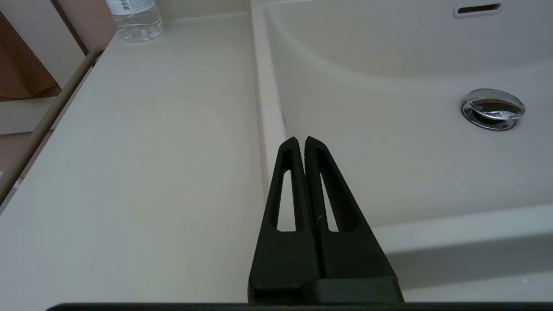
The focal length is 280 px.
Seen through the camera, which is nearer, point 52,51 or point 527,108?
point 527,108

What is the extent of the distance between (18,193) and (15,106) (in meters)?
0.411

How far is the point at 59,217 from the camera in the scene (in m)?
0.282

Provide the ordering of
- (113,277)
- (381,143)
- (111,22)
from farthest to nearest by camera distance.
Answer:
(111,22), (381,143), (113,277)

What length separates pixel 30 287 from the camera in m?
0.239

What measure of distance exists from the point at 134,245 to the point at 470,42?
0.495m

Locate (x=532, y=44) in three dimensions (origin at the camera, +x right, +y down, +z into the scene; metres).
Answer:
(0.367, -0.164, 0.398)

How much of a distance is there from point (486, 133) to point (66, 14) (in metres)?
0.685

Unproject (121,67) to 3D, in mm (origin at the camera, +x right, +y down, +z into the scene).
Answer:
(-239, -143, 435)

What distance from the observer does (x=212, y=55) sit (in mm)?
450

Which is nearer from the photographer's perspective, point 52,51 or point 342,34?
point 342,34

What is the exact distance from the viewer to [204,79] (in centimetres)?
40.9

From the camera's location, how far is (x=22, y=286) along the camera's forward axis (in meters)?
0.240

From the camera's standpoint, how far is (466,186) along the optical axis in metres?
0.296

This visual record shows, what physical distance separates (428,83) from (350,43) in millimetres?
133

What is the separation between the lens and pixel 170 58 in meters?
0.446

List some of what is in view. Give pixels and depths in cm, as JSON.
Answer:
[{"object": "counter", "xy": [142, 142], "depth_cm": 33.8}]

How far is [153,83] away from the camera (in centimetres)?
40.7
